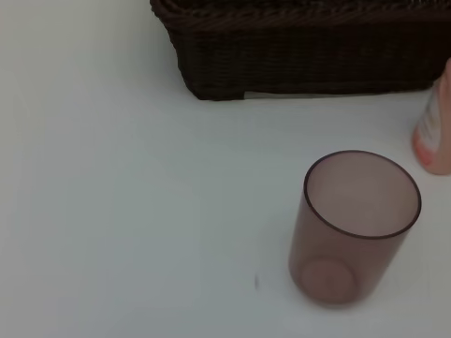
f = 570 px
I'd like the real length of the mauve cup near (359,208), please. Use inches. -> About 4 in.
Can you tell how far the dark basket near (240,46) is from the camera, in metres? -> About 0.47 m.
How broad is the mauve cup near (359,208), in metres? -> About 0.06 m.
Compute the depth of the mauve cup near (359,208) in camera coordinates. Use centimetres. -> About 38 cm.
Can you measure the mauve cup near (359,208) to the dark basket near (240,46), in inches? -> About 7 in.
